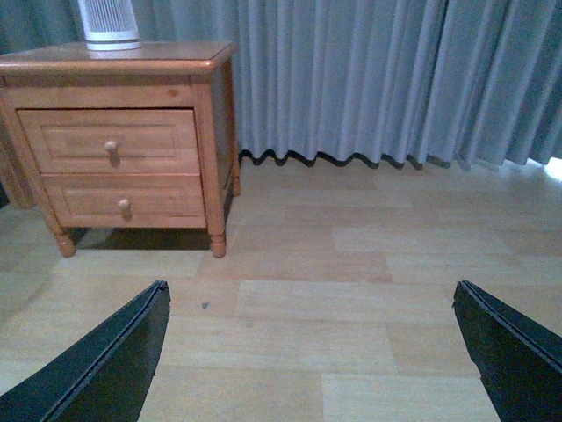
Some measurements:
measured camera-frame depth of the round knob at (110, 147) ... 77.7 centimetres.
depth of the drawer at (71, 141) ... 77.8 centimetres.
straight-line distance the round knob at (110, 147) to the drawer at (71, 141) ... 9.0 centimetres.
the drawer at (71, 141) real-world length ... 37.0 centimetres.
